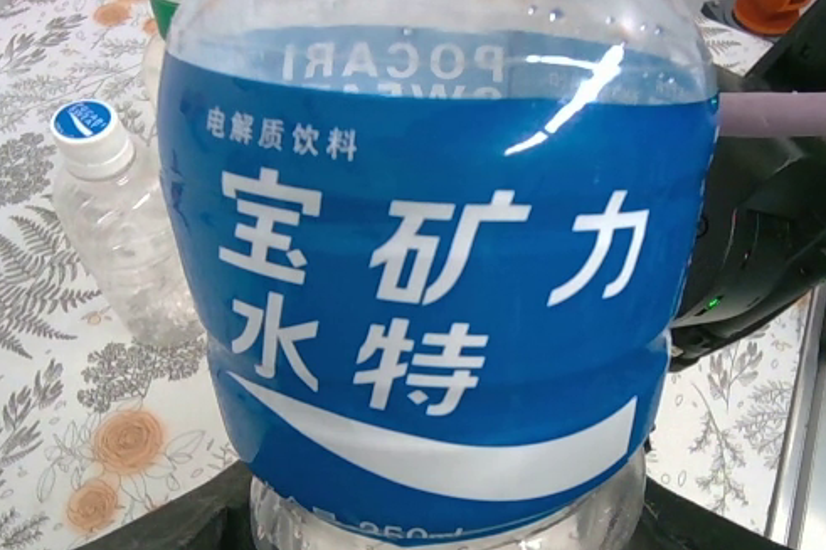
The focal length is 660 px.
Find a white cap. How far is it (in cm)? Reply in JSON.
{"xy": [95, 143], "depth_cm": 29.5}
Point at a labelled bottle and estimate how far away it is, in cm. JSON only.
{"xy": [106, 194], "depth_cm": 31.5}
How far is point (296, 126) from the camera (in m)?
0.05
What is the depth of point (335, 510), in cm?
7.4
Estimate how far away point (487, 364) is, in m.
0.06
